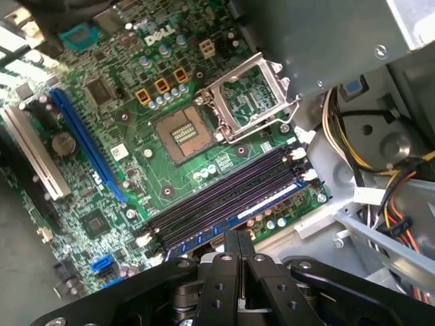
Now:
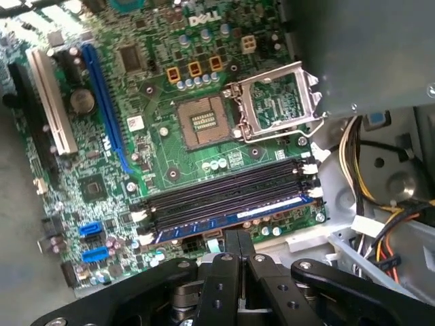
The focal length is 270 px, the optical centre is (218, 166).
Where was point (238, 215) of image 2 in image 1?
[238, 216]
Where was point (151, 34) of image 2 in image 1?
[113, 63]
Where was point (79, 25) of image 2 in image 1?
[43, 73]
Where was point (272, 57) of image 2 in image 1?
[233, 55]
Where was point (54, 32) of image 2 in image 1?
[21, 85]
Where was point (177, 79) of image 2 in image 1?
[147, 99]
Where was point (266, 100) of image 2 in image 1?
[239, 98]
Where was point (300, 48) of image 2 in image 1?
[260, 39]
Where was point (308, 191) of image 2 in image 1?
[302, 176]
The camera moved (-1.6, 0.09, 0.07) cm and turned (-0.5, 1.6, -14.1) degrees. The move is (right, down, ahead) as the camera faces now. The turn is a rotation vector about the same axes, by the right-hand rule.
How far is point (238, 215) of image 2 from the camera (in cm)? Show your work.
In image 1: (238, 216)
Lens distortion: small
Without the rotation = (238, 216) rotated by (0.5, -1.6, 14.1) degrees = (218, 216)
Disparity in x = 218 - 238 = -20 px
Pixels from centre = 218 - 218 = 0 px
Depth = (focal length · move right - pixels from centre · move ahead) / disparity = (270 · (-1.6) - 0 · 0.07) / (-20) = (-432 - 0) / (-20) = -432 / (-20) = 21.6 cm
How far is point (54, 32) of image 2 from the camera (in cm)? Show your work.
In image 1: (21, 85)
Lens distortion: small
Without the rotation = (21, 85) rotated by (0.5, -1.6, 14.1) degrees = (35, 33)
Disparity in x = 35 - 54 = -19 px
Pixels from centre = 35 - 218 = -183 px
Depth = (focal length · move right - pixels from centre · move ahead) / disparity = (270 · (-1.6) - (-183) · 0.07) / (-19) = (-432 - (-12.81)) / (-19) = -419.19 / (-19) = 22.1 cm
